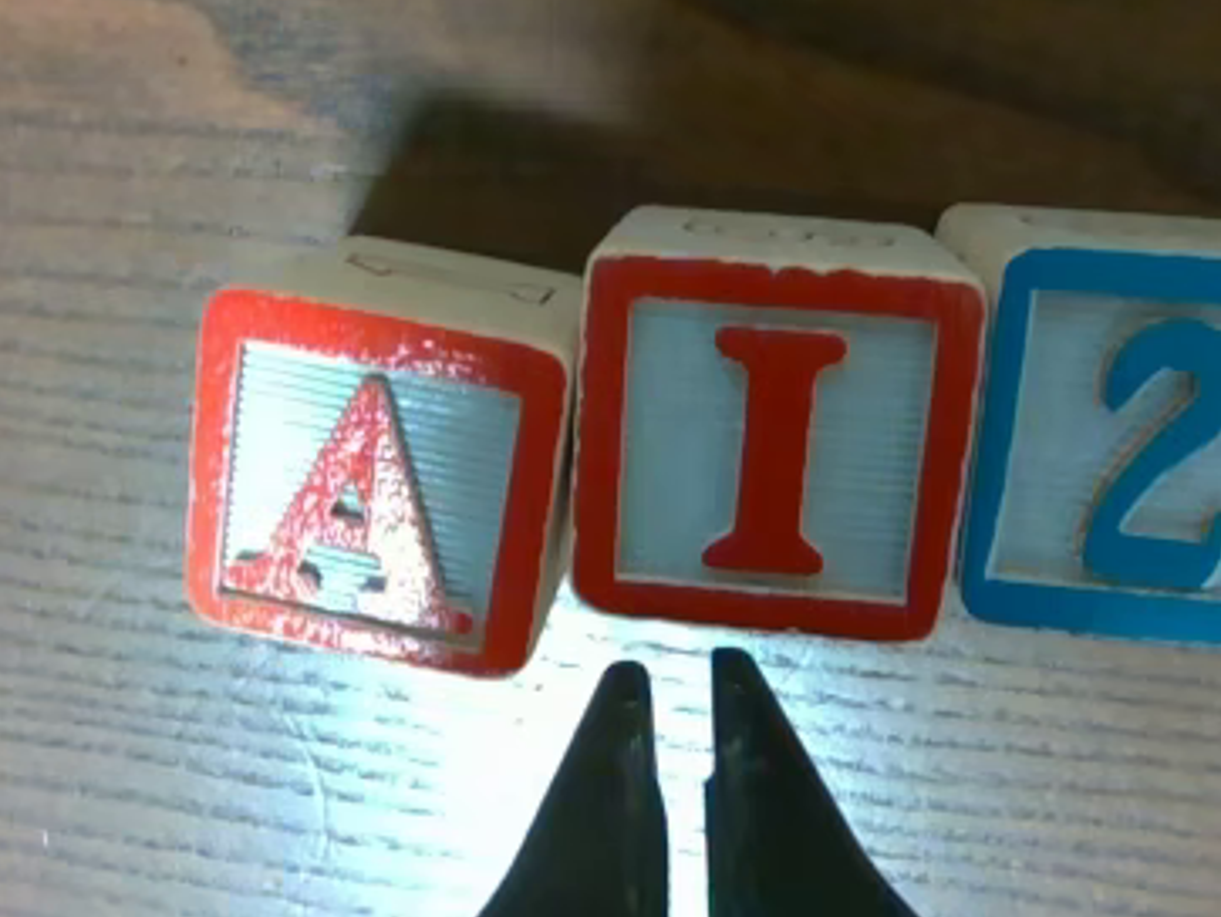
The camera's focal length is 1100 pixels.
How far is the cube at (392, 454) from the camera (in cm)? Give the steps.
Real size ~ 2.9 cm
Edge pixels: (193, 442), (560, 465)
Apparent size = sqrt((560 - 193)**2 + (465 - 442)**2) = 368 px
Distance from the camera = focal length * real size / apparent size = 1100 * 2.9 / 368 = 8.7 cm
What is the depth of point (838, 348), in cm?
8.0
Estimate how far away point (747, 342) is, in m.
0.081
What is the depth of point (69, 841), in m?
0.133
